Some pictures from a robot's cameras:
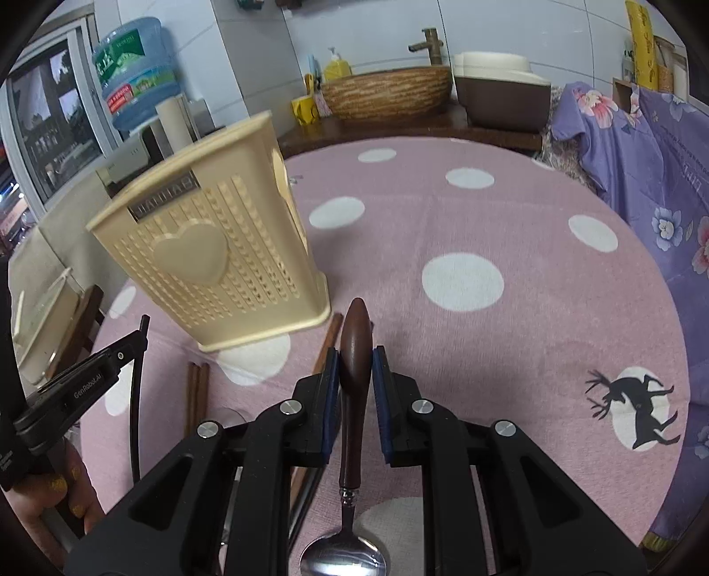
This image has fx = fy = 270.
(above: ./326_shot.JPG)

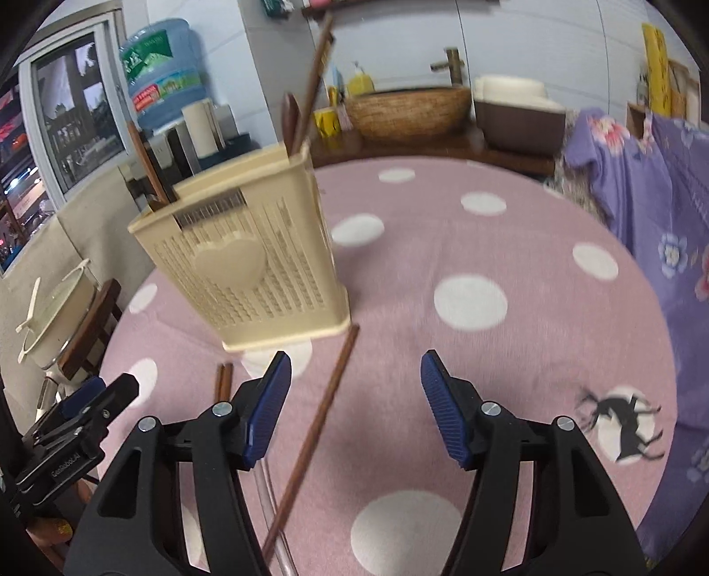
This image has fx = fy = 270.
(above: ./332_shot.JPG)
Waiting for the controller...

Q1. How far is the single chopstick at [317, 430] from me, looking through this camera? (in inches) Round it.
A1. 7

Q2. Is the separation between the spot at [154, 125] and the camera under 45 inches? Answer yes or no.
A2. yes

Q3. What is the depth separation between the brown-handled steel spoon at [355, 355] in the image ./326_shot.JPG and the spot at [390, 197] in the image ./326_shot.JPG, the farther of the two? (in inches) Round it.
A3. 9

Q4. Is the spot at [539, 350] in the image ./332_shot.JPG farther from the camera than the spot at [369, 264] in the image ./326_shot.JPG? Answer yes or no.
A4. no

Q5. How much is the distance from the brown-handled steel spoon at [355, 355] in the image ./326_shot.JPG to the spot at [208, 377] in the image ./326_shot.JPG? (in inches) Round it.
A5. 6

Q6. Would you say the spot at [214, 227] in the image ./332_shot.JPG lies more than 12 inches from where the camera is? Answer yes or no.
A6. no

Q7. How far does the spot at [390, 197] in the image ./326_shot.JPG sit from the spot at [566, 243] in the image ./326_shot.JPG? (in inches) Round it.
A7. 9

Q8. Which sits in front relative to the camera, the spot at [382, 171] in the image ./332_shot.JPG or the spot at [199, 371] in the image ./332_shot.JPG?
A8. spot at [199, 371] in the image ./332_shot.JPG

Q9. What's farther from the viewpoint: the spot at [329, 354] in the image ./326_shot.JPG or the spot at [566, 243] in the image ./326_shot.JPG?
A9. spot at [566, 243] in the image ./326_shot.JPG

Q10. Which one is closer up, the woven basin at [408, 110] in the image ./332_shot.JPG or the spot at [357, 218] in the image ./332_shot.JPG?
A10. spot at [357, 218] in the image ./332_shot.JPG

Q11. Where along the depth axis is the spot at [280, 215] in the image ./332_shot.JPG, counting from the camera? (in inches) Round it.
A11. 6

